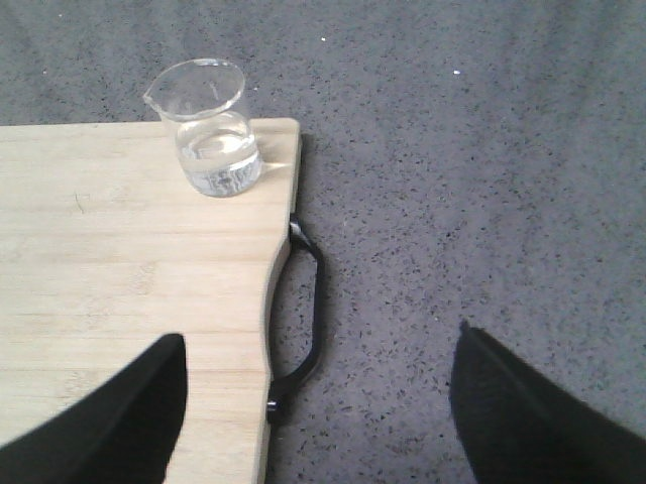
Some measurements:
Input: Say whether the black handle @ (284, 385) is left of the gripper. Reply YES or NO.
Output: YES
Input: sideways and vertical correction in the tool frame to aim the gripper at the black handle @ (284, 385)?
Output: left: 1.8 cm, down: 6.7 cm
